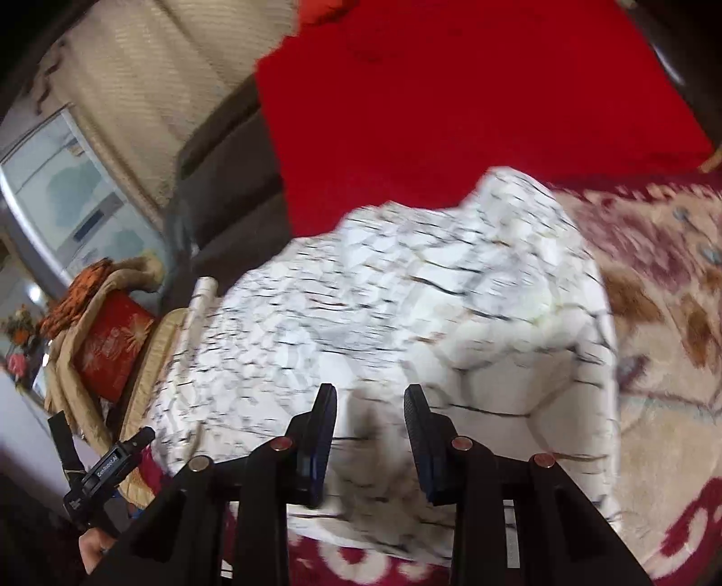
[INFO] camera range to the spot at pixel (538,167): 263 mm
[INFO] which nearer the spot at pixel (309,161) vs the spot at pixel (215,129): The spot at pixel (309,161)
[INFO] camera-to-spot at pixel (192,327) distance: 324 mm
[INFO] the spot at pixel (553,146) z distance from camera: 242 mm
